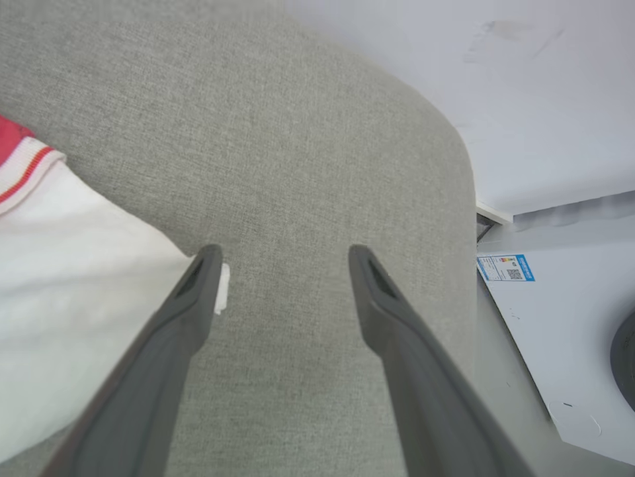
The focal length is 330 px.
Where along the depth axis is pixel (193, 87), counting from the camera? 19.2 cm
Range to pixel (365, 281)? 9.1 cm
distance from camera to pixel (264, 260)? 19.5 cm
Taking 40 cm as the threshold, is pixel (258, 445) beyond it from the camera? Nope
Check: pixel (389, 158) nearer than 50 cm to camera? Yep
